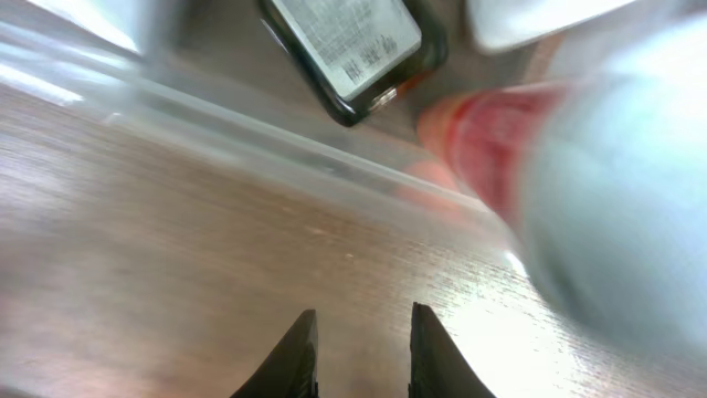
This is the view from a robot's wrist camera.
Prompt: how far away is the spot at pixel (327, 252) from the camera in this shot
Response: ~18.8 centimetres.

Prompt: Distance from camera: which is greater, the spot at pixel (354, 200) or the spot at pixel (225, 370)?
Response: The spot at pixel (225, 370).

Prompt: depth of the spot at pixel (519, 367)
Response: ~19.6 centimetres.

